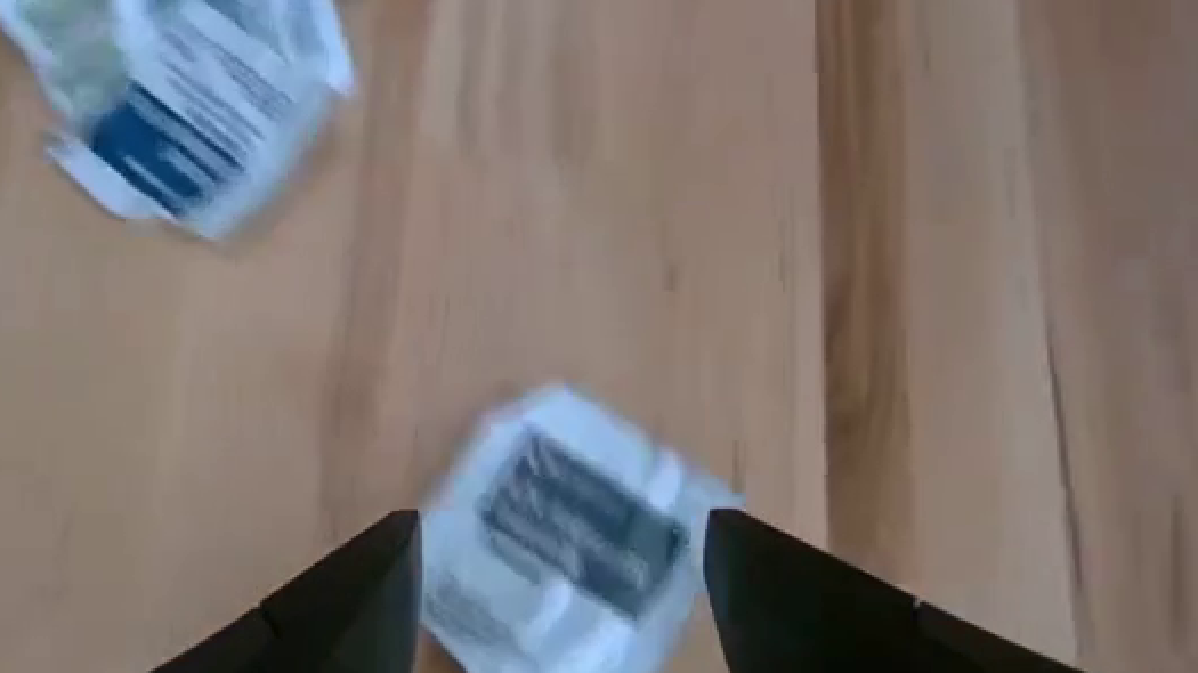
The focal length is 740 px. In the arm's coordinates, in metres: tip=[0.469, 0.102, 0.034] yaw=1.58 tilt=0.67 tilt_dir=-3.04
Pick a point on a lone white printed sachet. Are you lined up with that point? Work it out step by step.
Lone white printed sachet: pixel (564, 560)
Where the gripper would land if it went straight down: (570, 559)
Offset right in the image ≈ -0.001 m
Offset up in the image ≈ 0.000 m
Image right, in the arm's axes = (cos(yaw), sin(yaw)) = (cos(1.58), sin(1.58)) = (-0.009, 1.000)
Image up, in the arm's axes = (-sin(yaw), cos(yaw)) = (-1.000, -0.009)
Move = offset right · image right + offset up · image up = -0.001 · (-0.009, 1.000) + 0.000 · (-1.000, -0.009) = (0.000, -0.001) m
Goal = tip + move = (0.469, 0.102) + (0.000, -0.001) = (0.469, 0.101) m
Length of the move = √(0.000² + (-0.001)²) = 0.001 m
Lined up (within 0.02 m)? 0.001 < 0.02, so yes
